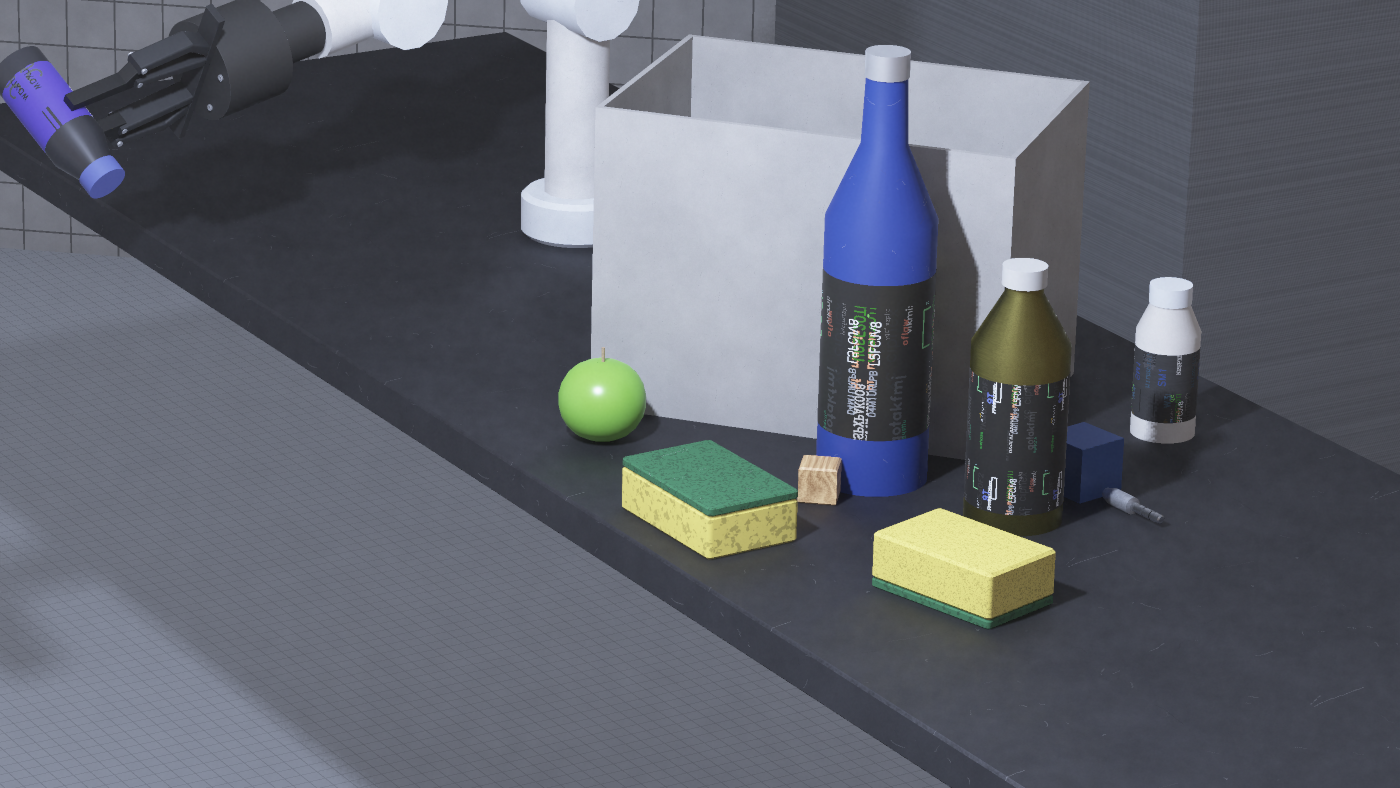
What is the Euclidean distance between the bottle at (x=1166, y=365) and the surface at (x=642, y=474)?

0.40 meters.

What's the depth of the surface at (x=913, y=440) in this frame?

3.27 meters.

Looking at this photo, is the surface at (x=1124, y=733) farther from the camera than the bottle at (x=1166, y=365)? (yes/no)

No.

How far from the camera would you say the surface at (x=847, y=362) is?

3.25 meters.

